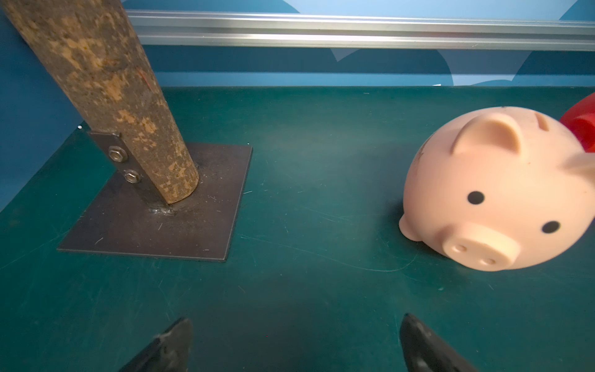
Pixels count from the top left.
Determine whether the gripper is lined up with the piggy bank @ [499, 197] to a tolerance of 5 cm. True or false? False
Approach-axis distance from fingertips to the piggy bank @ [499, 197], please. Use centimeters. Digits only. 3.9
